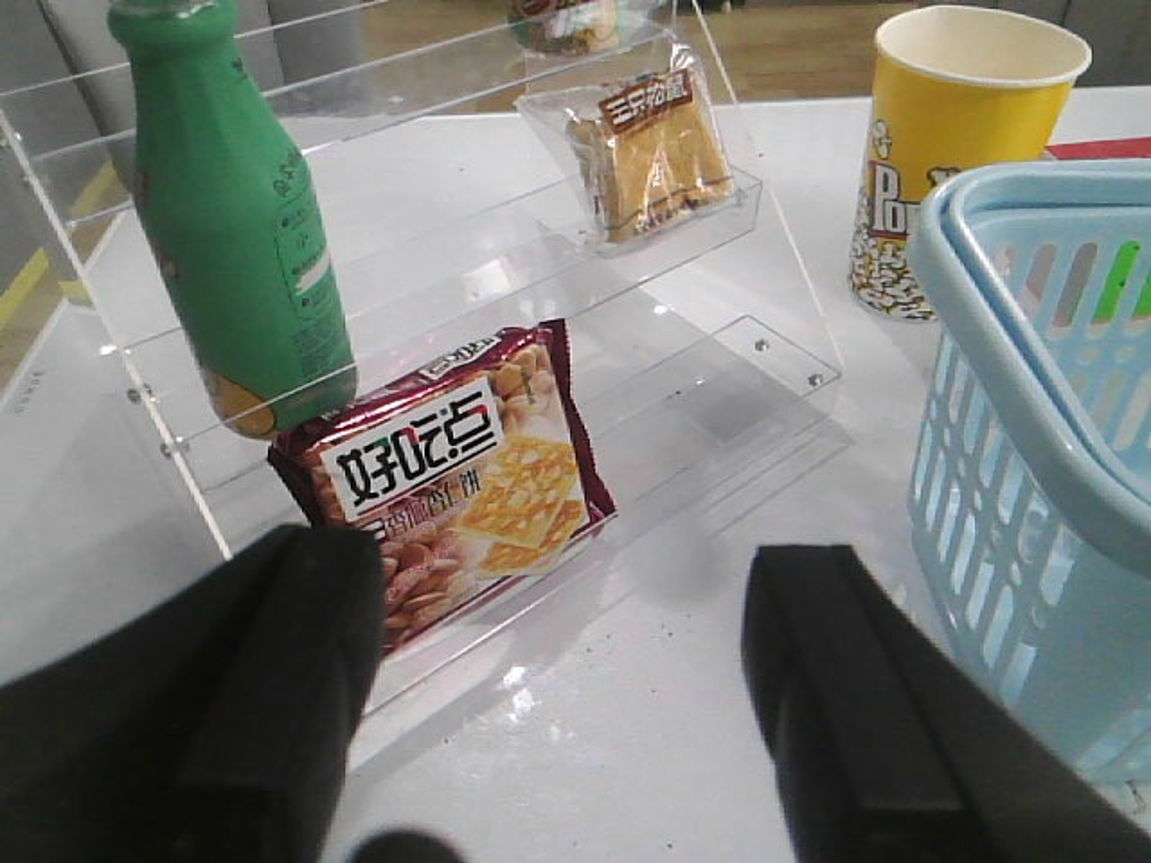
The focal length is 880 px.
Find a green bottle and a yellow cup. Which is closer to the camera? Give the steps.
Green bottle: at (225, 196), depth ≈ 32.1 cm
Yellow cup: at (973, 81), depth ≈ 48.8 cm
Depths: 32.1 < 48.8
Closer: green bottle
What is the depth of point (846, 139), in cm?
82.3
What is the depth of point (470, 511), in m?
0.40
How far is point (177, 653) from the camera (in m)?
0.08
